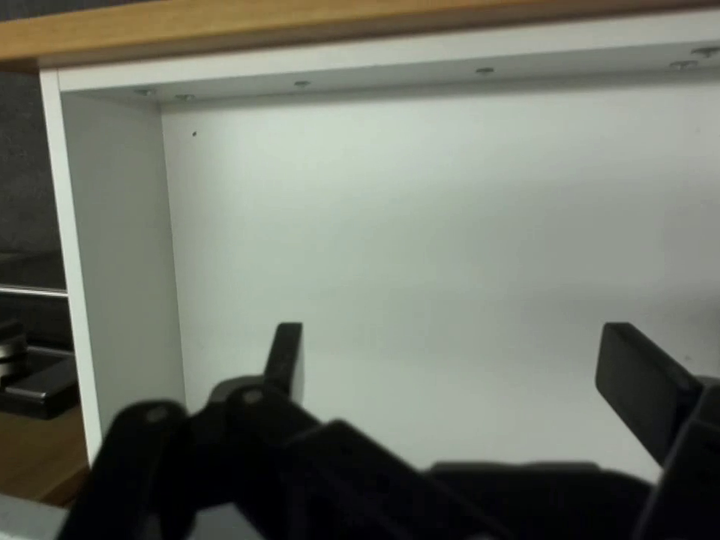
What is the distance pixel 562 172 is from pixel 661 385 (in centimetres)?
22.4

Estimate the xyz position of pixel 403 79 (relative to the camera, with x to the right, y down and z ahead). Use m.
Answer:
(0.025, -0.110, 0.319)

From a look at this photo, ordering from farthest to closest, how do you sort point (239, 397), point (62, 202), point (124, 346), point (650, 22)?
point (124, 346), point (62, 202), point (650, 22), point (239, 397)

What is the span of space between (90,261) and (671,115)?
0.350 m

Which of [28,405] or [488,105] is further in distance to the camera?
[28,405]

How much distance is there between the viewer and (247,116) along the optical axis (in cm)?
38.3

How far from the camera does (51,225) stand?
1365 mm

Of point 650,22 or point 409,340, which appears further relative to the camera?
point 409,340

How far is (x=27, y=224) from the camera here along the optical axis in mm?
1385

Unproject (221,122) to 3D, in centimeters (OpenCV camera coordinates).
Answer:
(-9.9, -10.5, 38.9)

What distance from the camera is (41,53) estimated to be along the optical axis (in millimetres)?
271

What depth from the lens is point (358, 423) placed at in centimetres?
40.7

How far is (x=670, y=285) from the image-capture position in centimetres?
32.7

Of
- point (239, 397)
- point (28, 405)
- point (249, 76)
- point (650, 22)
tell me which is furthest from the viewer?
point (28, 405)

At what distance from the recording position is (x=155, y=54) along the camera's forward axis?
280 millimetres

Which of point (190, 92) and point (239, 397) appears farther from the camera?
point (190, 92)

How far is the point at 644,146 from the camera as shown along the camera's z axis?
1.036ft

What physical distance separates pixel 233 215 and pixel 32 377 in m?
0.282

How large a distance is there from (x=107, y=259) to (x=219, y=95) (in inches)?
5.20

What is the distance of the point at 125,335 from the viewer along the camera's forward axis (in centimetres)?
37.4

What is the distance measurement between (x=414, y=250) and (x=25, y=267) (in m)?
0.882

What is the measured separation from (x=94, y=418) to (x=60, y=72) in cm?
21.2

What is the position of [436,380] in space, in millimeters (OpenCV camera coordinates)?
(53, 76, 382)
